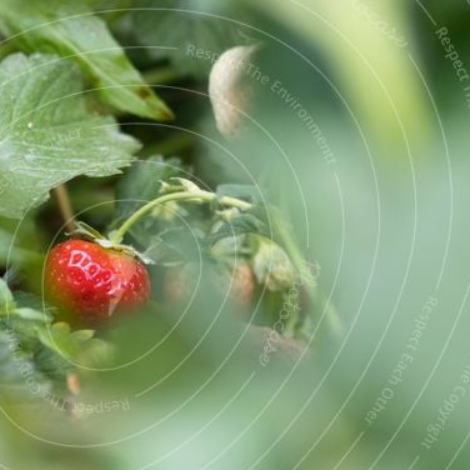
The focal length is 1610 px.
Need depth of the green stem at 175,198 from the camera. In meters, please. 0.435 m
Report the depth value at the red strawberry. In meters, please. 0.427 m
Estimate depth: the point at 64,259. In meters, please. 0.429 m
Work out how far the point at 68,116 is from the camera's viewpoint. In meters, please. 0.434 m
